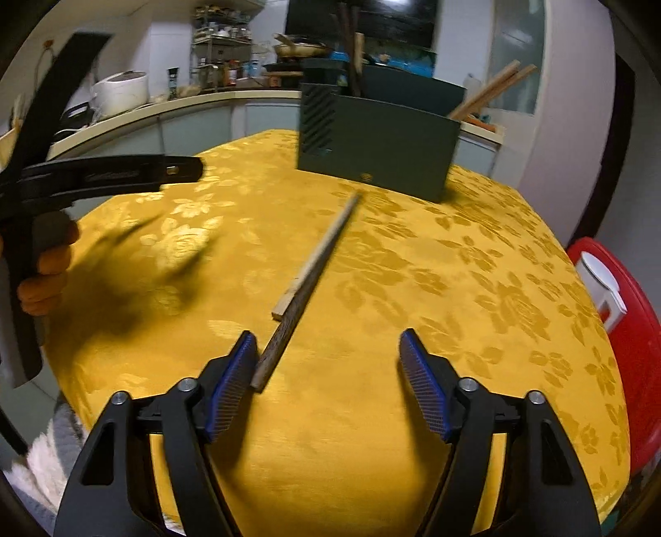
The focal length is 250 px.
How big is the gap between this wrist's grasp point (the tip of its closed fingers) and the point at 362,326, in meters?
0.026

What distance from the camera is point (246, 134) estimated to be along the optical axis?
104.5 cm

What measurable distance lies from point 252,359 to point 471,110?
13.75 inches

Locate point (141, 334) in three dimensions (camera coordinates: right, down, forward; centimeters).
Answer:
(-11.2, 3.8, 12.0)

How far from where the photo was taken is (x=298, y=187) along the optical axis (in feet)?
0.954

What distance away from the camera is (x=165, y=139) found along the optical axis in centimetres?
68.7

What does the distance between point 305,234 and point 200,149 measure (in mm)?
991

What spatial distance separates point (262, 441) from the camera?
9.0cm

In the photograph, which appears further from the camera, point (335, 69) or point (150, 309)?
point (335, 69)

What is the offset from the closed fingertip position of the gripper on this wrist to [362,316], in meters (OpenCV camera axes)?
(0.020, -0.009, 0.023)

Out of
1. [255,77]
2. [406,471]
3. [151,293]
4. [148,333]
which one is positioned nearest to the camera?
[406,471]

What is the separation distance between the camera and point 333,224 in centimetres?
22.7

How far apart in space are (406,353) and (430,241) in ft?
0.482

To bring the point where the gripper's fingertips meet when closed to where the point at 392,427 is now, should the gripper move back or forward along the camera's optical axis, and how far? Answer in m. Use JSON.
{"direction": "back", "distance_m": 0.029}

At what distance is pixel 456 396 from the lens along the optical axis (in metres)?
0.071

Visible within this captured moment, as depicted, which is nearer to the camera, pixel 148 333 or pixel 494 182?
pixel 148 333

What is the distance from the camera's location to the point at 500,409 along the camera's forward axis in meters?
0.064

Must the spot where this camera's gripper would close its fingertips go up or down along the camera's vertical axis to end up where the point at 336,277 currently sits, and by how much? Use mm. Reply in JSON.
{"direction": "up", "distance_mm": 32}

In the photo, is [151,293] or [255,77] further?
[255,77]

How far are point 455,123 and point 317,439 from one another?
32.0 cm

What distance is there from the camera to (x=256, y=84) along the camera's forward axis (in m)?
1.110

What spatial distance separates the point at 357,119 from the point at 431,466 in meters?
0.334

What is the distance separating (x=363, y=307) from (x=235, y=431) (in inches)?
4.06

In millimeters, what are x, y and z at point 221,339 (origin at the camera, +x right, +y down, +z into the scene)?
(-59, 38, 128)

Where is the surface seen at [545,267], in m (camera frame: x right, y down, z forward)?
(0.264, -0.004, 0.224)

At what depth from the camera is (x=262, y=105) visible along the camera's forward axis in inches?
36.85

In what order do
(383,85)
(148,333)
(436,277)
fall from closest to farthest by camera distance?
(148,333)
(436,277)
(383,85)
